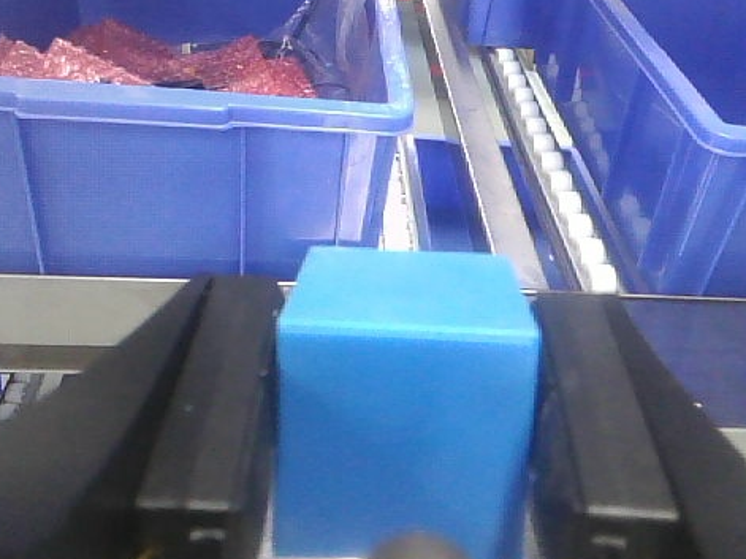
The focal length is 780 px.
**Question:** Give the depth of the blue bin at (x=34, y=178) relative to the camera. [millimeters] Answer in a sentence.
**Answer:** The blue bin at (x=34, y=178) lies at roughly 495 mm from the camera.

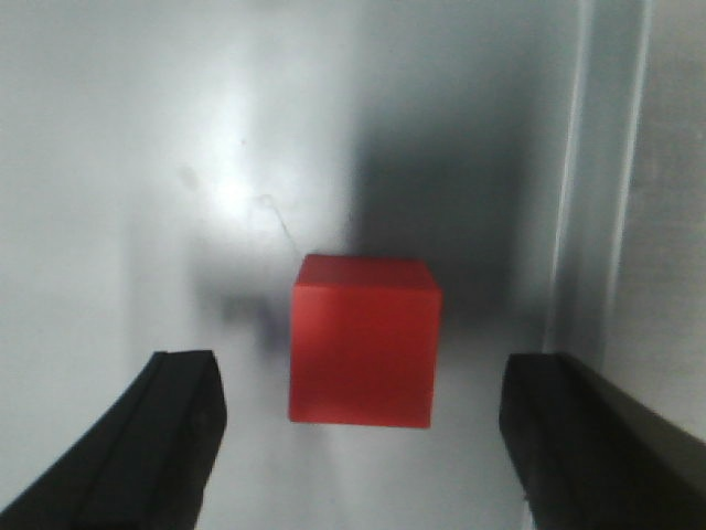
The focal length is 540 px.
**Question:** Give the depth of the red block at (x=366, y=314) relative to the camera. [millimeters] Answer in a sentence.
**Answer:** The red block at (x=366, y=314) lies at roughly 131 mm from the camera.

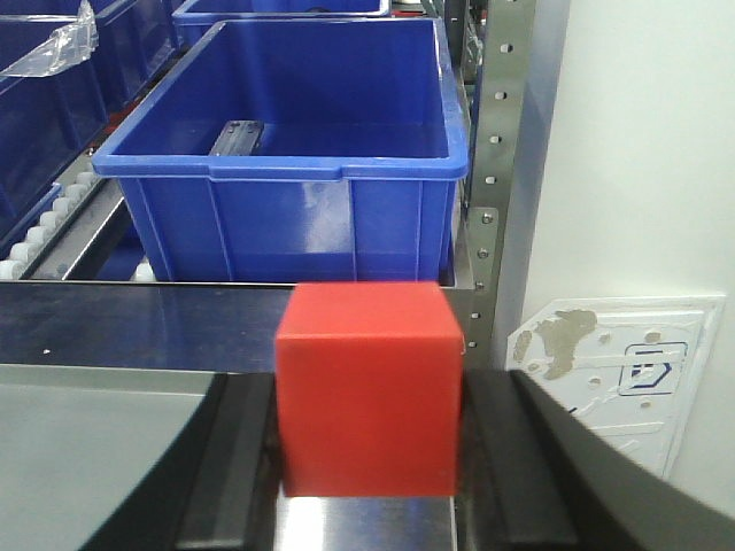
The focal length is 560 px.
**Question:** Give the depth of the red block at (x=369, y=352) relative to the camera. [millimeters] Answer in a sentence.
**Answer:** The red block at (x=369, y=352) lies at roughly 104 mm from the camera.

